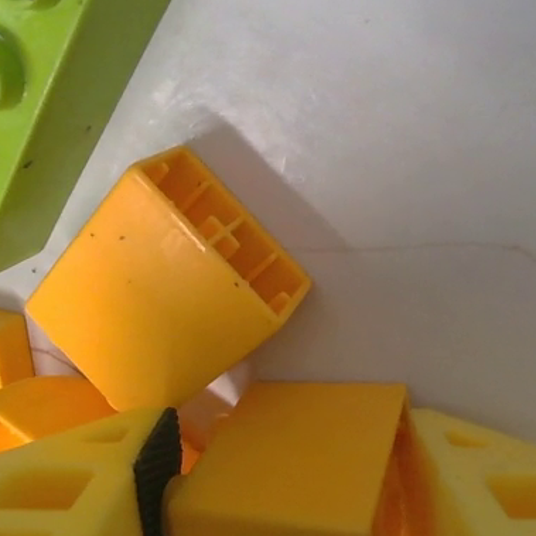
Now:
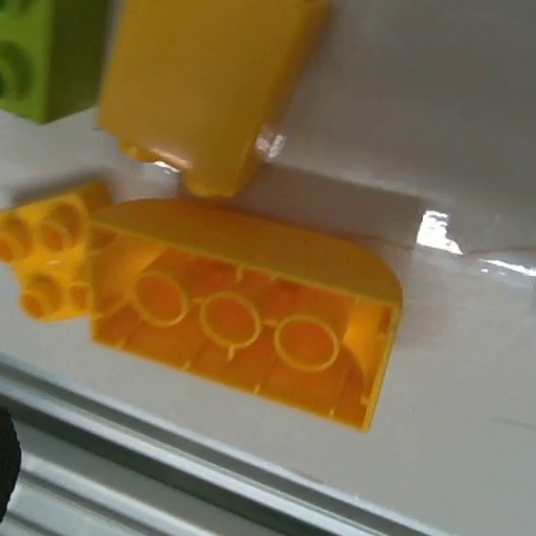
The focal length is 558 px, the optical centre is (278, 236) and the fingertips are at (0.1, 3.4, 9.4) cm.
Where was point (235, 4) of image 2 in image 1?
[204, 286]
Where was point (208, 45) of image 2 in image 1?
[163, 307]
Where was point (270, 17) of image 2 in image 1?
[236, 315]
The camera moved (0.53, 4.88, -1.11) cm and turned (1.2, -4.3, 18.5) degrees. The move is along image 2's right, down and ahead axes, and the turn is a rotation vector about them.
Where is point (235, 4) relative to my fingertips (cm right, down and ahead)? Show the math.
Same point in image 1: (204, 286)
Lens distortion: small
Without the rotation = (204, 286) rotated by (-1.2, 4.3, -18.5) degrees = (267, 311)
Shift in y = 311 − 4 = 307 px
Pixels from centre = 311 − 236 = 75 px
Depth = (focal length × move down − pixels from centre × move ahead) ÷ shift = (558 × 4.88 − 75 × (-1.11)) ÷ 307 = (2723.04 − (-83.25)) ÷ 307 = 2806.29 ÷ 307 = 9.1 cm
Right of the camera = (x − centre x) × depth ÷ focal length = (235 − 278) × 9.1 ÷ 558 = -0.7 cm
Down from the camera = (y − centre y) × depth ÷ focal length = (4 − 236) × 9.1 ÷ 558 = -3.8 cm
Offset = (right, down, depth) − fingertips = (-0.7, -3.8, 9.1) − (0.1, 3.4, 9.4) = (-0.8, -7.2, -0.3) cm
Is that point where the fingertips would close? no
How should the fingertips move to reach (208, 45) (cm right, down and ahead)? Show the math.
Same point in image 1: (163, 307)
Lens distortion: small
Without the rotation = (163, 307) rotated by (-1.2, 4.3, -18.5) degrees = (235, 344)
Shift in y = 344 − 45 = 299 px
Pixels from centre = 344 − 236 = 108 px
Depth = (focal length × move down − pixels from centre × move ahead) ÷ shift = (558 × 4.88 − 108 × (-1.11)) ÷ 299 = (2723.04 − (-119.88)) ÷ 299 = 2842.92 ÷ 299 = 9.5 cm
Right of the camera = (x − centre x) × depth ÷ focal length = (208 − 278) × 9.5 ÷ 558 = -1.2 cm
Down from the camera = (y − centre y) × depth ÷ focal length = (45 − 236) × 9.5 ÷ 558 = -3.3 cm
Offset = (right, down, depth) − fingertips = (-1.2, -3.3, 9.5) − (0.1, 3.4, 9.4) = (-1.3, -6.7, 0.1) cm
Is that point where the fingertips would close? no
